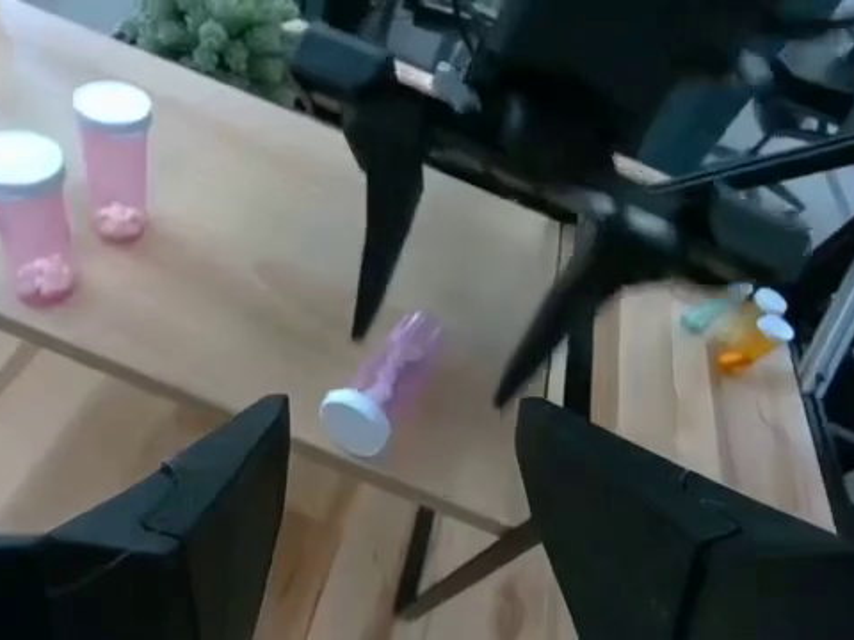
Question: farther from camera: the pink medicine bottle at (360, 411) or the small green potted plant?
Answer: The small green potted plant.

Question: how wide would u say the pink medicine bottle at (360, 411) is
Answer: 2.4 cm.

